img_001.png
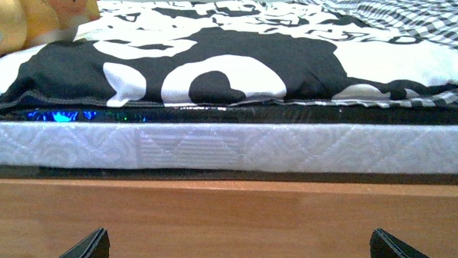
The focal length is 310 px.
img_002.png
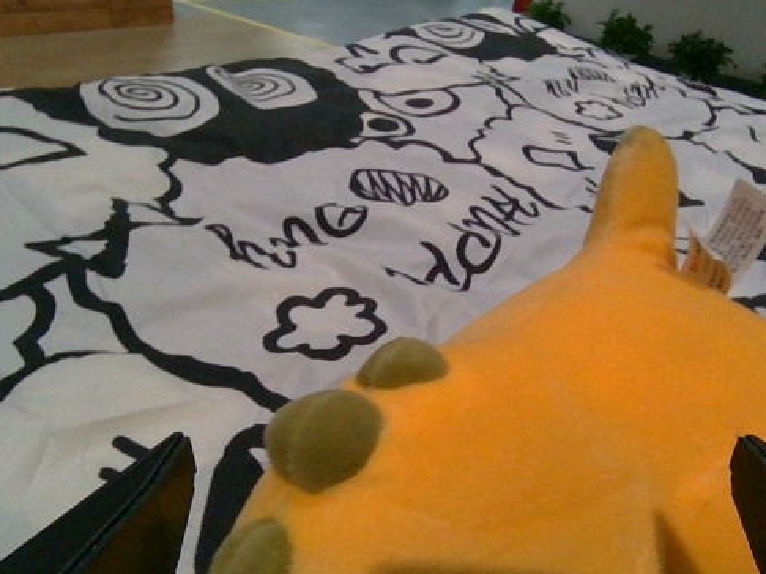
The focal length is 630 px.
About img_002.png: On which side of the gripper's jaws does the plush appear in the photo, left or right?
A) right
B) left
A)
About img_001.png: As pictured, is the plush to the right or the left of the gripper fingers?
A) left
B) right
A)
